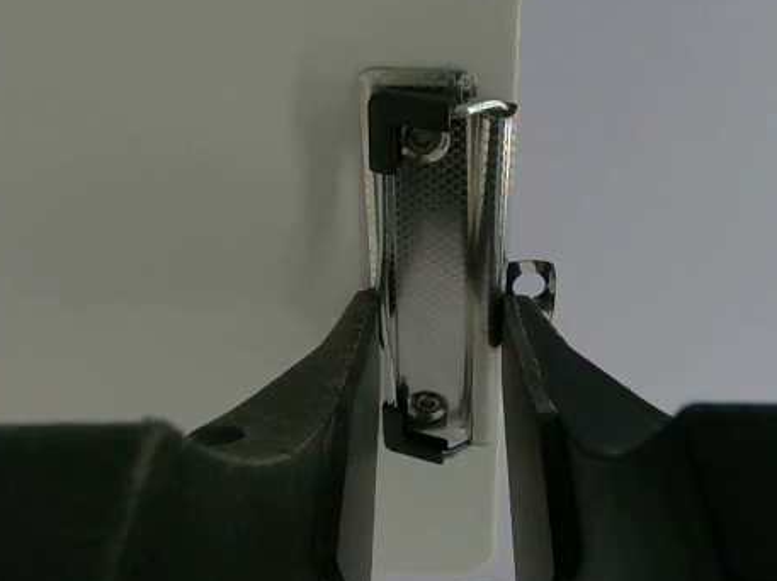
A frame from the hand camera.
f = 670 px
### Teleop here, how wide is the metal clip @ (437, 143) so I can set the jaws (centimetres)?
2.8

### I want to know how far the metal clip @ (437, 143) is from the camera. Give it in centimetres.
12.9

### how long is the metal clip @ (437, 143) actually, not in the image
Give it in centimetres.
8.6

